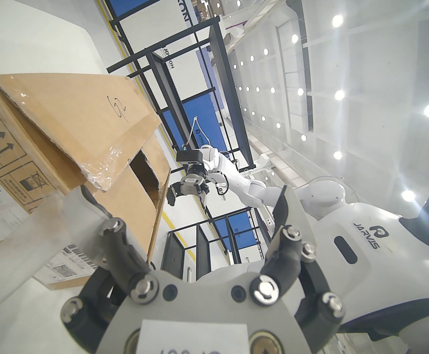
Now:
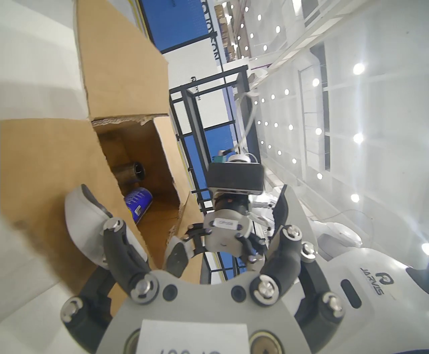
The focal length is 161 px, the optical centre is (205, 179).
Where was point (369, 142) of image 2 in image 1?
[350, 98]
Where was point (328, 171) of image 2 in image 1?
[312, 132]
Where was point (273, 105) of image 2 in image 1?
[253, 67]
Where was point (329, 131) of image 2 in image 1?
[311, 90]
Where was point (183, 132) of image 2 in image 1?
[161, 106]
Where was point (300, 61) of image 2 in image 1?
[277, 16]
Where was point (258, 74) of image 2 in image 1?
[234, 34]
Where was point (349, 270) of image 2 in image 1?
[342, 227]
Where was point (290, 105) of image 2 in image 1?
[270, 66]
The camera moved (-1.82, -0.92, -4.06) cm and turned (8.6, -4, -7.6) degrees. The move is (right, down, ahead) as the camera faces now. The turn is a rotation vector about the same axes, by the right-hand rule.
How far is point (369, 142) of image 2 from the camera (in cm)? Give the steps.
Match in image 1: (350, 98)
Lens distortion: too large to triangulate
Depth by eye ≈ 357.8 cm
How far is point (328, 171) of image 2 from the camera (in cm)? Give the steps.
Match in image 1: (312, 132)
Lens distortion: too large to triangulate
Depth by eye ≈ 476.4 cm
